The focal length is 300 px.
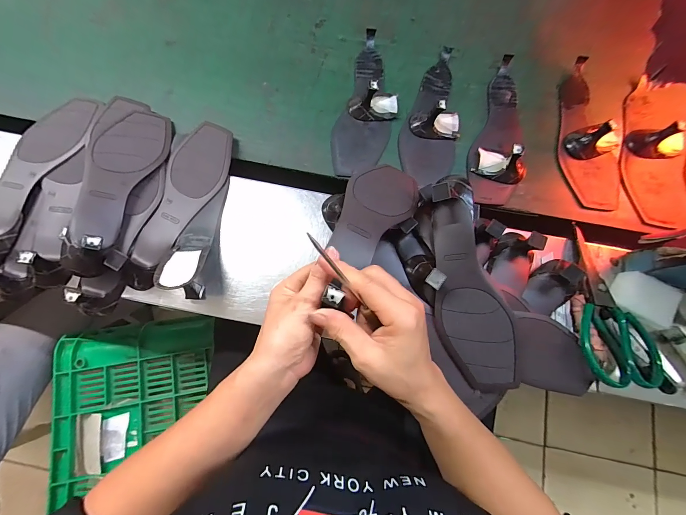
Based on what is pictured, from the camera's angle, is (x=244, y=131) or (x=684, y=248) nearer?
(x=684, y=248)

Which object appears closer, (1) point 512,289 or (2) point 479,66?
(1) point 512,289

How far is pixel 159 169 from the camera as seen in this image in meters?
0.43

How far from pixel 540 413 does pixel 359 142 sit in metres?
1.21

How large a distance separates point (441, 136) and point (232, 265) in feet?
1.23

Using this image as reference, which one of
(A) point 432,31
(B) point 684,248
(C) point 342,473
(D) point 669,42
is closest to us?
(C) point 342,473

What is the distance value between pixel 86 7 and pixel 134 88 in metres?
0.20

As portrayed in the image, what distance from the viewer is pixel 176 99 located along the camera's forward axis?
1.594ft

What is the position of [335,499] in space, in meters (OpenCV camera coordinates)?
(-0.005, 0.174, 0.218)

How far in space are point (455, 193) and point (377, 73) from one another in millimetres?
284

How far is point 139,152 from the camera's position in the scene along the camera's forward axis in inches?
16.70

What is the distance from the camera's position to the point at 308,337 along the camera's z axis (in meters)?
0.27

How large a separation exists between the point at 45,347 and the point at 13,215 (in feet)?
1.24

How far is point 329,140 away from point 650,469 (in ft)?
5.37

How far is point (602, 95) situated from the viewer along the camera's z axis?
0.51 m

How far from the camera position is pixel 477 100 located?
49.9 centimetres

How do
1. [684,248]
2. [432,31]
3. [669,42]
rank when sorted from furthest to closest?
[432,31] → [669,42] → [684,248]

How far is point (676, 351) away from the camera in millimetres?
400

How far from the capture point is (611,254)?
1.434 feet

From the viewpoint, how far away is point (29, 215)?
15.90 inches

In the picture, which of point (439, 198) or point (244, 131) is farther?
point (244, 131)

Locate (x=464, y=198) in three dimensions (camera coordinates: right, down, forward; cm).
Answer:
(14.7, -7.1, 36.7)

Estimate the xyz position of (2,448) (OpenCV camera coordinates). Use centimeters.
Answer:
(-60.0, 33.5, 53.4)
